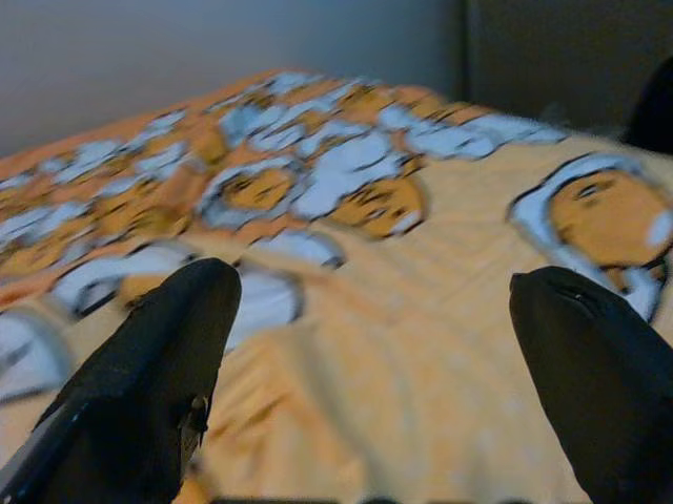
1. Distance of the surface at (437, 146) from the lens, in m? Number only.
0.591
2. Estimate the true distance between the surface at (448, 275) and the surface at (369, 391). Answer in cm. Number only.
14.1
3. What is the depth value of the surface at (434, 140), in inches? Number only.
24.0
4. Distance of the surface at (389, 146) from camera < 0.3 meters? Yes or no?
no
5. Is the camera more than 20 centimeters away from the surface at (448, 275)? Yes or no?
yes
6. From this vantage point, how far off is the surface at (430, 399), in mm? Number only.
283
